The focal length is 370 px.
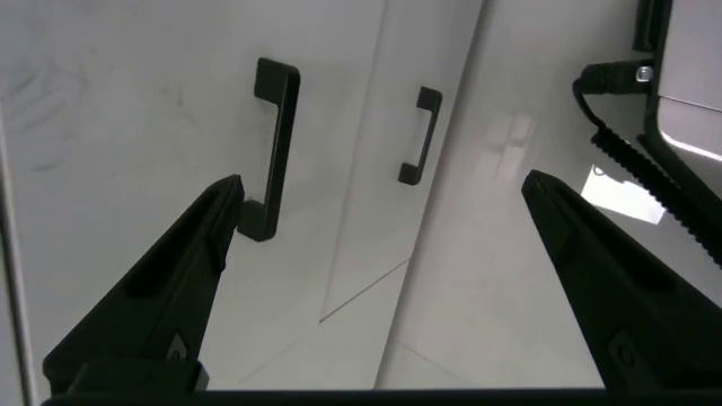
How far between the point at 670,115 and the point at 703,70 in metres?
0.033

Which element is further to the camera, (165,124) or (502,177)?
(502,177)

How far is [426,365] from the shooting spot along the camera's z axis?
2.171 ft

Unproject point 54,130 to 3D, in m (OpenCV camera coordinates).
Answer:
(-0.111, -0.029, 0.130)

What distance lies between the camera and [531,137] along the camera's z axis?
1.665 ft

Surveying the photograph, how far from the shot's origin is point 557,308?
20.80 inches

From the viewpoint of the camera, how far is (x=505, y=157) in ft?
1.738

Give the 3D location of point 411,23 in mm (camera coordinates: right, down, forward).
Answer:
(36, -140, 274)

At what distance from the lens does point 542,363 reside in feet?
1.818

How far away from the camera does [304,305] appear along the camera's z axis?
0.962 ft

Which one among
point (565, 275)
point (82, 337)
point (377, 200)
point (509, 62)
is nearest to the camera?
point (82, 337)

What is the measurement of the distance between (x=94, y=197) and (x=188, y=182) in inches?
1.57

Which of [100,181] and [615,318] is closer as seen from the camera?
[615,318]

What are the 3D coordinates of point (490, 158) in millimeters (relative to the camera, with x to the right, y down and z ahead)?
(188, -75, 542)

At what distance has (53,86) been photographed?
0.125 metres

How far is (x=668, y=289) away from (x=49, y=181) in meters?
0.192

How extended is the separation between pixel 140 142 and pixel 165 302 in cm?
10.7

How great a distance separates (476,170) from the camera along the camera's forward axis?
21.91 inches

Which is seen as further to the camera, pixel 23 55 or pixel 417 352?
pixel 417 352

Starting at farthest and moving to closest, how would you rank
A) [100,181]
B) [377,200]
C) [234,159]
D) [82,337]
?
[377,200] → [234,159] → [100,181] → [82,337]

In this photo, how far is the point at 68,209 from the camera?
0.142 meters

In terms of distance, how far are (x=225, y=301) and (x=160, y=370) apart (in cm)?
17.1

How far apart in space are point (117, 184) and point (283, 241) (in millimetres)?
111
